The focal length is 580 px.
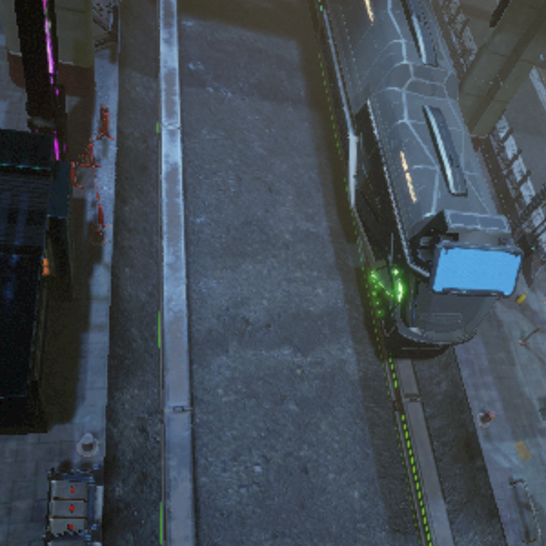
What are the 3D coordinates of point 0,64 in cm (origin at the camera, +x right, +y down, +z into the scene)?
(-788, -619, 2014)

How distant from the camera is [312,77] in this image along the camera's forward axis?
83.6 feet

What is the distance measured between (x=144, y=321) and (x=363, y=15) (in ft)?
42.5

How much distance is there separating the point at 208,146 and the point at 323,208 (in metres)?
4.53

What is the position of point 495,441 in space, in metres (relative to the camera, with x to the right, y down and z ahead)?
(6.67, 5.06, 16.21)

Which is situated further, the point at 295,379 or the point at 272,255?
the point at 272,255

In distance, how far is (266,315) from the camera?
18.3 meters

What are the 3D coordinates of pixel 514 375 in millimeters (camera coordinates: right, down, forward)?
(7877, 3372, 17702)

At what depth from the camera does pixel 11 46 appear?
61.1ft

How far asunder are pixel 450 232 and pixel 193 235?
871cm

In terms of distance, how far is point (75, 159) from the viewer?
18728mm

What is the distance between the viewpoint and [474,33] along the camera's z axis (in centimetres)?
2909

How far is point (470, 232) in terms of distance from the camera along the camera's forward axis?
46.1ft

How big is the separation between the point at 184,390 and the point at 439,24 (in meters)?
22.2

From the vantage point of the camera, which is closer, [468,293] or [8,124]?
[468,293]

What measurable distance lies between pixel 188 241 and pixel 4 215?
686 cm

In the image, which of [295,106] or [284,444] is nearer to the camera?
[284,444]

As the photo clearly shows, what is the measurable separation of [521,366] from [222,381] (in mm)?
9580

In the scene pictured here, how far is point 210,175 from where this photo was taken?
828 inches

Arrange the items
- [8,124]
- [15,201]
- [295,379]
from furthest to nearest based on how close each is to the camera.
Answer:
[8,124]
[295,379]
[15,201]

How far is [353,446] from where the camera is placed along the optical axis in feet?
54.0

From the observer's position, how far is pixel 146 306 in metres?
17.5

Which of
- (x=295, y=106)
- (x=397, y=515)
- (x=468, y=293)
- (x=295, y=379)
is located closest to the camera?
(x=468, y=293)
